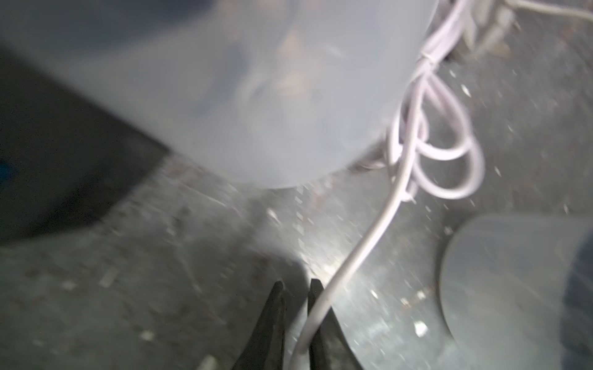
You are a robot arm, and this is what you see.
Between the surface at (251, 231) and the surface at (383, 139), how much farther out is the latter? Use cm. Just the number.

2.2

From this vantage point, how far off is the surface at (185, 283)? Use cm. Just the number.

8.5

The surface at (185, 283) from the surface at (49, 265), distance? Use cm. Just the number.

4.5

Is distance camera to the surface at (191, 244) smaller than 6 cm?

nope

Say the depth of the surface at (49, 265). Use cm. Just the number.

7.3

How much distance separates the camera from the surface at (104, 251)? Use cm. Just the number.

7.8

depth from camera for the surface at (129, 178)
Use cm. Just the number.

8.1

